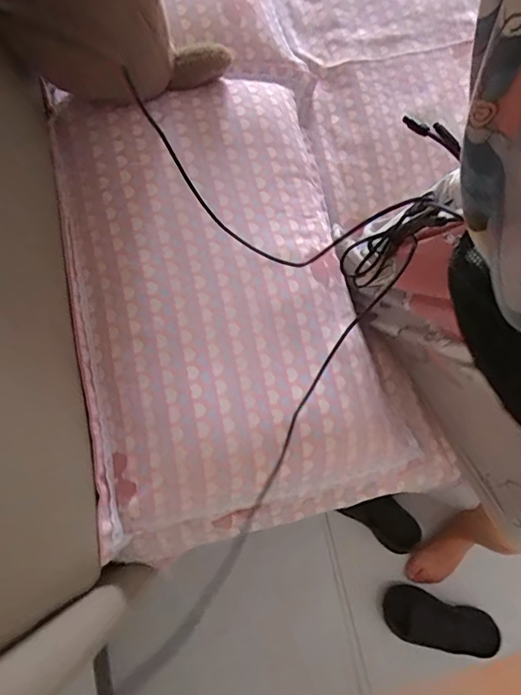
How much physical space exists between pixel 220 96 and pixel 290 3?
0.332m

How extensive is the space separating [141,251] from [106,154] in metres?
0.149

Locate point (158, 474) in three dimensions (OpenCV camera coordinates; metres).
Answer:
(-0.122, 0.152, 0.570)

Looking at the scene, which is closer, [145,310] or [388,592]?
[145,310]

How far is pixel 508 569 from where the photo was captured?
41.06 inches

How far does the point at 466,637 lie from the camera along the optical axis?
998 millimetres

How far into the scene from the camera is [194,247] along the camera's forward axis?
2.154 feet

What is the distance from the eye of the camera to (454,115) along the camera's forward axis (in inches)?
33.45

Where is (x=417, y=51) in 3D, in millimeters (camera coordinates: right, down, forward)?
(293, -550, 883)

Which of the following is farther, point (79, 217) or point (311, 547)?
point (311, 547)

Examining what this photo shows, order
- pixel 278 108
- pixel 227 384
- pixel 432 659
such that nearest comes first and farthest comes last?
pixel 227 384 → pixel 278 108 → pixel 432 659

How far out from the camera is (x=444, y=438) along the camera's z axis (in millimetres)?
706

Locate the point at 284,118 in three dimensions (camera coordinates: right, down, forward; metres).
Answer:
(0.038, -0.364, 0.756)

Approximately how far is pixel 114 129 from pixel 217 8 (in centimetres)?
29.6

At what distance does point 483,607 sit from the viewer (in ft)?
3.360

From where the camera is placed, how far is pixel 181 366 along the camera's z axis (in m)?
0.599

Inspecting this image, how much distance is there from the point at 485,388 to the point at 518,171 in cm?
33.6

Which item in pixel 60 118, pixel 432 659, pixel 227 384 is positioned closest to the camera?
pixel 227 384

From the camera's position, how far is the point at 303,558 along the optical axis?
1.062 metres

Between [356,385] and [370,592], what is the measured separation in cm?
65.5

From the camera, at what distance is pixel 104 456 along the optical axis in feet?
1.941

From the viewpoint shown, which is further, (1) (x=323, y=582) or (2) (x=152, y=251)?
(1) (x=323, y=582)

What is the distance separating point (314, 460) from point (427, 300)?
25.1cm
